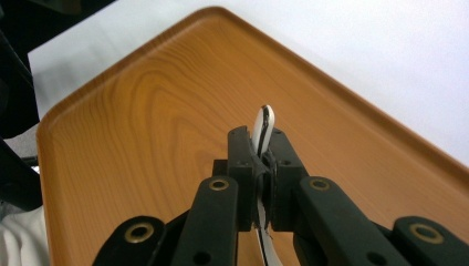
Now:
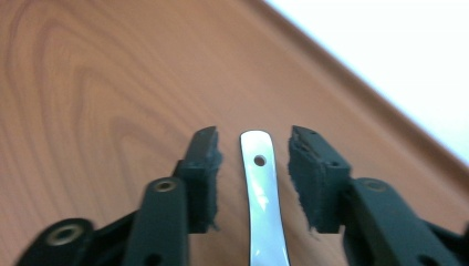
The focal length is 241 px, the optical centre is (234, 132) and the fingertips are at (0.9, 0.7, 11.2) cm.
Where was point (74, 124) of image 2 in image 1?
[171, 156]
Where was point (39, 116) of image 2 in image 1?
[149, 151]
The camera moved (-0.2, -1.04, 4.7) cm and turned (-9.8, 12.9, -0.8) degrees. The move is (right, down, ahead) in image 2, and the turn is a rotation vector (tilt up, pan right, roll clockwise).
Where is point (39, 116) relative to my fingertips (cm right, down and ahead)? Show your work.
In image 1: (149, 151)
Lens distortion: small
With the camera's turn undone = (149, 151) rotated by (9.8, -12.9, 0.8) degrees = (81, 108)
Shift in x = 81 − 39 = 42 px
Pixels from centre = 81 − 234 = -153 px
Depth = (focal length × move right − pixels from centre × move ahead) ÷ shift = (241 × (-0.2) − (-153) × 4.7) ÷ 42 = (-48.2 − (-719.1)) ÷ 42 = 670.9 ÷ 42 = 16.0 cm
Right of the camera ≈ -13.1 cm
Down from the camera ≈ -1.1 cm
Offset = (right, down, depth) − fingertips = (-13.1, -1.1, 16.0) − (0.9, 0.7, 11.2) = (-14.0, -1.8, 4.8) cm
Between the fingers? no
